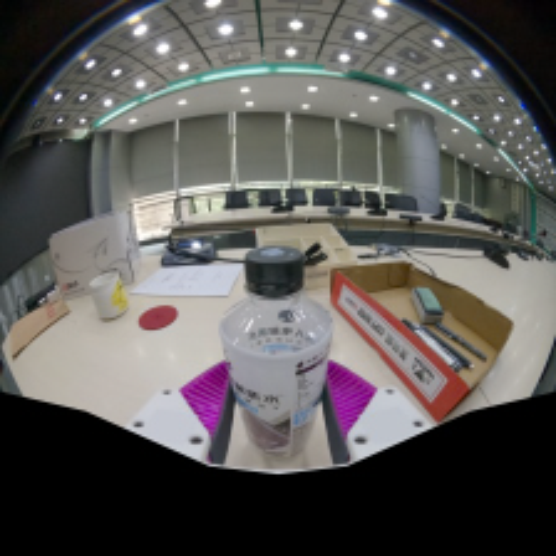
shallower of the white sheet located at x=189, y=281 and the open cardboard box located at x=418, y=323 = open cardboard box
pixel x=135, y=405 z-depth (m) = 0.19
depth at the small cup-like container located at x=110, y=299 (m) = 0.36
